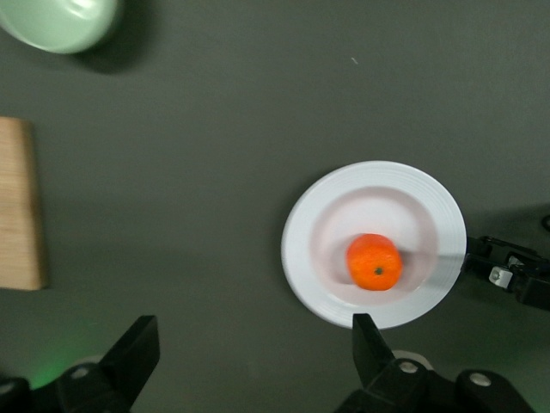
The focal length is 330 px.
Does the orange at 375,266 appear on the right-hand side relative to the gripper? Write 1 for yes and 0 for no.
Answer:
1
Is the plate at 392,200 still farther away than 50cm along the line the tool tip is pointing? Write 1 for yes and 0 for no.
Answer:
0
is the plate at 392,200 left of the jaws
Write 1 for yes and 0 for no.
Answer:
0
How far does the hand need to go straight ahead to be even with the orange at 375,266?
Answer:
about 7.2in
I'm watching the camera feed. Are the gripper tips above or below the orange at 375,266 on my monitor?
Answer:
below
